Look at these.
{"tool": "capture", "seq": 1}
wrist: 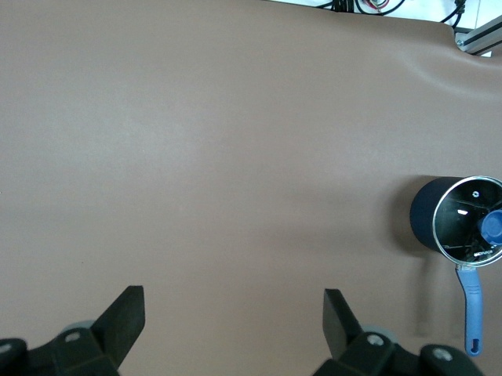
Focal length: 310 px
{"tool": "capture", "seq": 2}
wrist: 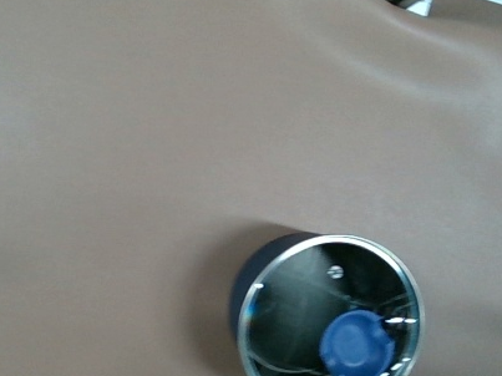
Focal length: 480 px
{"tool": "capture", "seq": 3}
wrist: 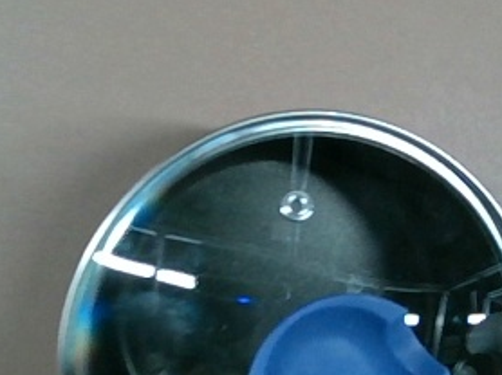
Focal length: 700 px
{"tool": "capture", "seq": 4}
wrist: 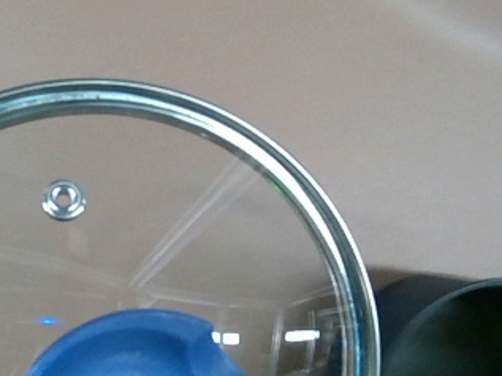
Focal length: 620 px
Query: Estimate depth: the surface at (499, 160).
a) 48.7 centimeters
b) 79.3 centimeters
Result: a
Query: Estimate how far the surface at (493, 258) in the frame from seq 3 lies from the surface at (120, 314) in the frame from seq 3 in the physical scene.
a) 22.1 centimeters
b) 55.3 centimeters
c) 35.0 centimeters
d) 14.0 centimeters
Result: d
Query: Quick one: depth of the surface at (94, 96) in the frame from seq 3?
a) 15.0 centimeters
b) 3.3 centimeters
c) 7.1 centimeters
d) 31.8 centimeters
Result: d
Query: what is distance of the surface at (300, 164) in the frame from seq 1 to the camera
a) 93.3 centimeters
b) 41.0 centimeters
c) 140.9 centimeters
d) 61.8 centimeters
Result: d
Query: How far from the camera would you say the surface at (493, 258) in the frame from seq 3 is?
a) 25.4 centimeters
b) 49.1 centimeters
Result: a
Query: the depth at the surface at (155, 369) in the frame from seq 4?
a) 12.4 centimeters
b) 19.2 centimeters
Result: a
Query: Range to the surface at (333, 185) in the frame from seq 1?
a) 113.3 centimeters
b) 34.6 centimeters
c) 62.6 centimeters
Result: c
